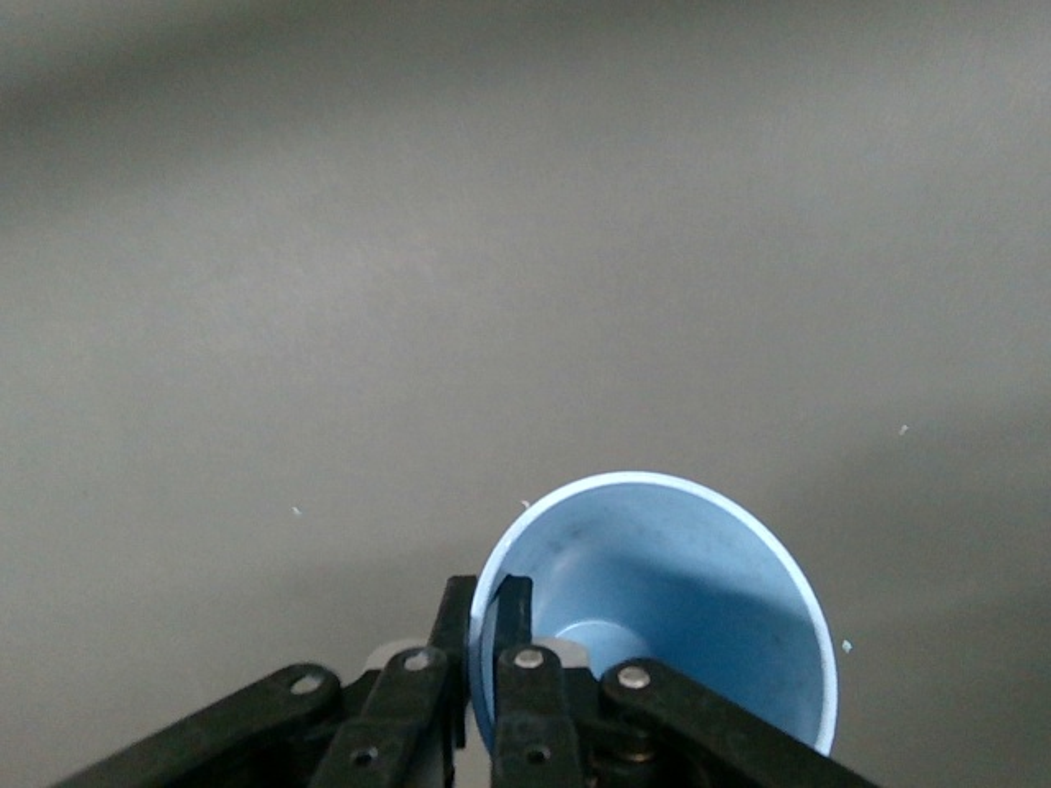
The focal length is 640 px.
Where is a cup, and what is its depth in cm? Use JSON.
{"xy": [672, 606], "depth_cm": 19.1}
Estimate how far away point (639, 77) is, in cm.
41.4
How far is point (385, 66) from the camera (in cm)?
44.3
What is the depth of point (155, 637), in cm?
53.1
